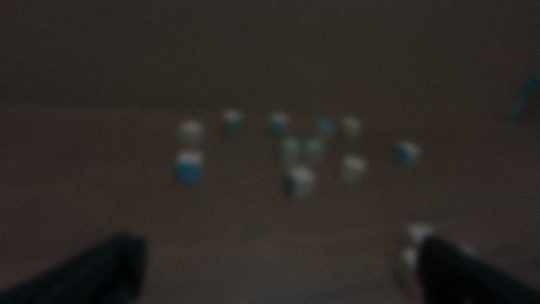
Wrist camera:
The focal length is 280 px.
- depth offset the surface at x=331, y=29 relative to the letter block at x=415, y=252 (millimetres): 508
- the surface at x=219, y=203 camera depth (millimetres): 353
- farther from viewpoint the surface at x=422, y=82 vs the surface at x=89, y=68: surface at x=422, y=82
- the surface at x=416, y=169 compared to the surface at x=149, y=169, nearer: surface at x=149, y=169
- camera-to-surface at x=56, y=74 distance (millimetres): 516
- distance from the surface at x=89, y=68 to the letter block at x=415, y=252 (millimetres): 621
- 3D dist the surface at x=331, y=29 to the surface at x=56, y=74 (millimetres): 557
